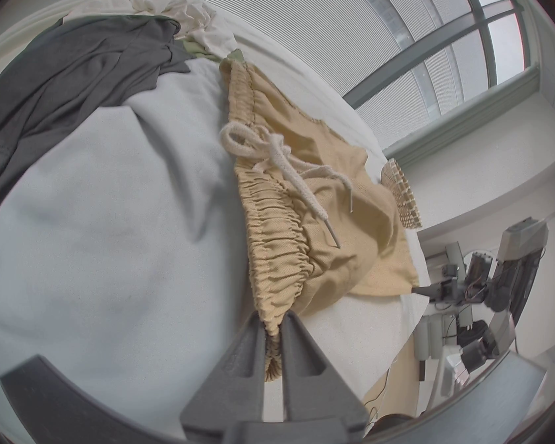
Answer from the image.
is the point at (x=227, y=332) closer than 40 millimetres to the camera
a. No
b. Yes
a
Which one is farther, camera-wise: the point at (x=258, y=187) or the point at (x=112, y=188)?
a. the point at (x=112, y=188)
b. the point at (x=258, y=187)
b
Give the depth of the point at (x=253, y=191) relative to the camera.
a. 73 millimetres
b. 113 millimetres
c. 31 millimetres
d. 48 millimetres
b
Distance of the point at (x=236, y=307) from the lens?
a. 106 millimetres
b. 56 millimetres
a
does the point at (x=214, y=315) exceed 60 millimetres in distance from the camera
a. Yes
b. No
a
